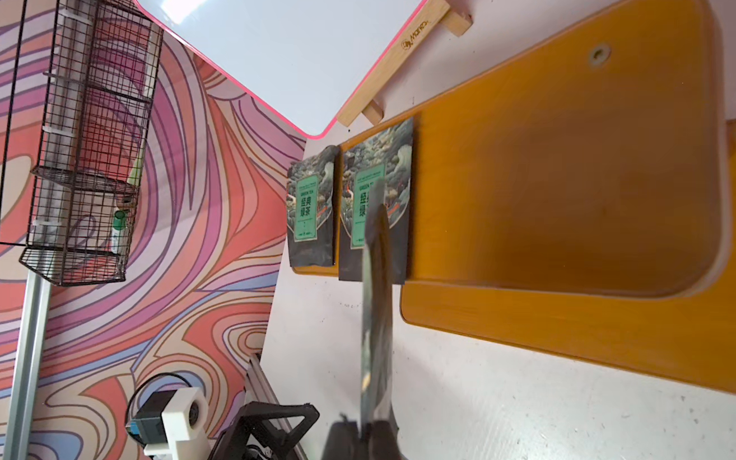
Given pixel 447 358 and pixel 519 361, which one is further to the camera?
pixel 447 358

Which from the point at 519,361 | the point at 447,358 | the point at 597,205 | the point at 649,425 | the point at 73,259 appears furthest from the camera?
the point at 73,259

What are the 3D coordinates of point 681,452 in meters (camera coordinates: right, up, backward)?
(0.179, -0.119, -0.214)

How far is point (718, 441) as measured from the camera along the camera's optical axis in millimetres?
202

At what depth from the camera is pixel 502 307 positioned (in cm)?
31.3

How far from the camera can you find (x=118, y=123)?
0.599m

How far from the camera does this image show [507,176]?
16.4 centimetres

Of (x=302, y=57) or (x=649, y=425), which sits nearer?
(x=649, y=425)

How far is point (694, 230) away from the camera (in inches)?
4.31

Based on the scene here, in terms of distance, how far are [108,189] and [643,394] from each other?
70.6 cm

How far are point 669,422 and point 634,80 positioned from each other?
0.654 ft

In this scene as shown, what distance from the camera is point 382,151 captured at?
9.38 inches

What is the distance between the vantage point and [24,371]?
591 millimetres

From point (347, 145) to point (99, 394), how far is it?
0.696m

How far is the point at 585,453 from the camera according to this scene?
25.4cm

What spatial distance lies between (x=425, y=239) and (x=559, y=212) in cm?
7.2

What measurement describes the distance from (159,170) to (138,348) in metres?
0.309

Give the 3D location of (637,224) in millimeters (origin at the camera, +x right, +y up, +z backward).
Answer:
(87, 2, -121)

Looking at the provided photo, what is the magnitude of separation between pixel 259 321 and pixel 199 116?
0.400 meters

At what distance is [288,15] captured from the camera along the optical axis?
1.406 ft

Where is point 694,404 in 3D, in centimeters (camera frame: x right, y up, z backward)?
(18.5, -9.2, -21.2)

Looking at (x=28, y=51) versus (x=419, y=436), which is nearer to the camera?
(x=419, y=436)

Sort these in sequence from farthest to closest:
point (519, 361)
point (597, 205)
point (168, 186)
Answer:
1. point (168, 186)
2. point (519, 361)
3. point (597, 205)
